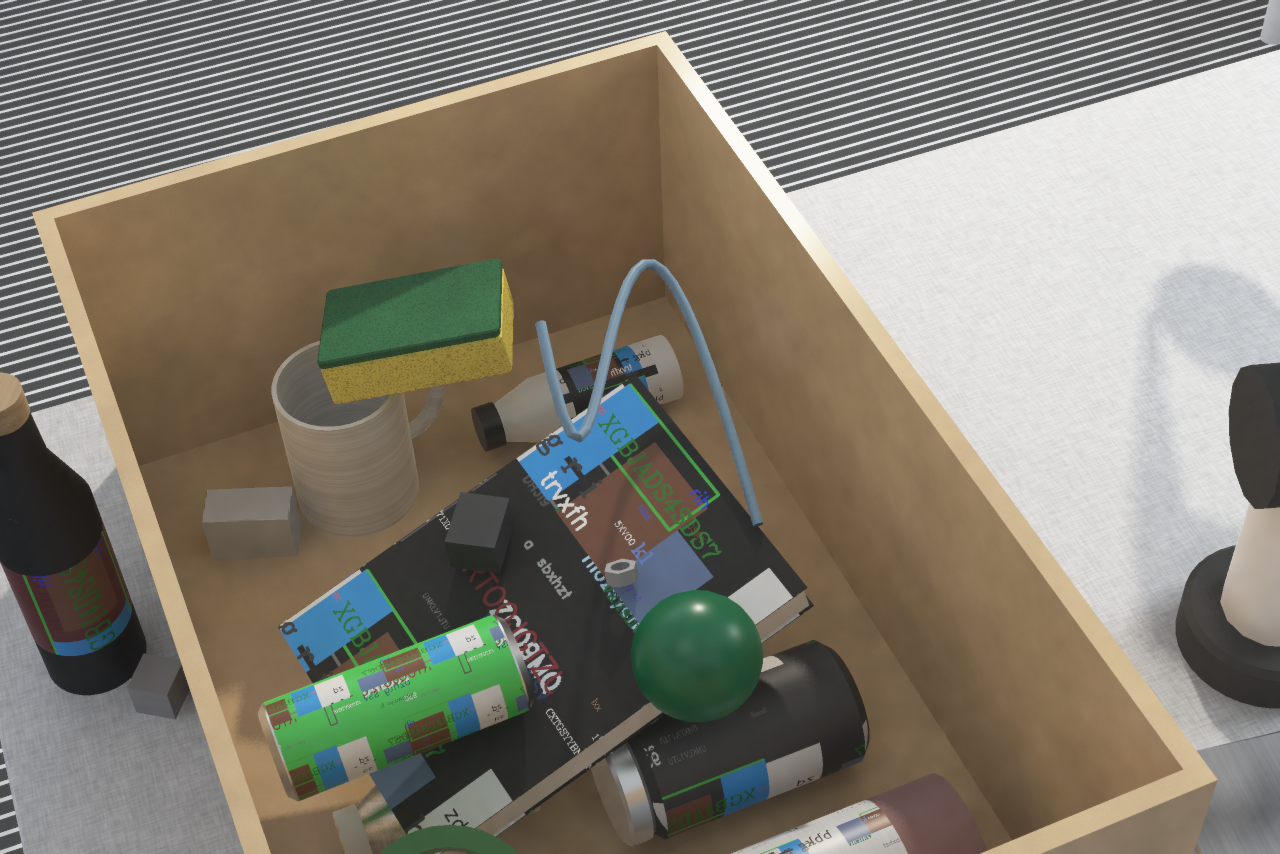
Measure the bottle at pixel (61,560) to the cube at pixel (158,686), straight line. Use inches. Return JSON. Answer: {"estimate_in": 4.2}
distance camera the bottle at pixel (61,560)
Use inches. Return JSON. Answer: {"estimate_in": 43.0}
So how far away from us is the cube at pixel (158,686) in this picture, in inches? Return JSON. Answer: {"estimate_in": 45.4}
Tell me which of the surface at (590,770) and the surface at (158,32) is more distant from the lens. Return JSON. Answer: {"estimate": "surface at (158,32)"}
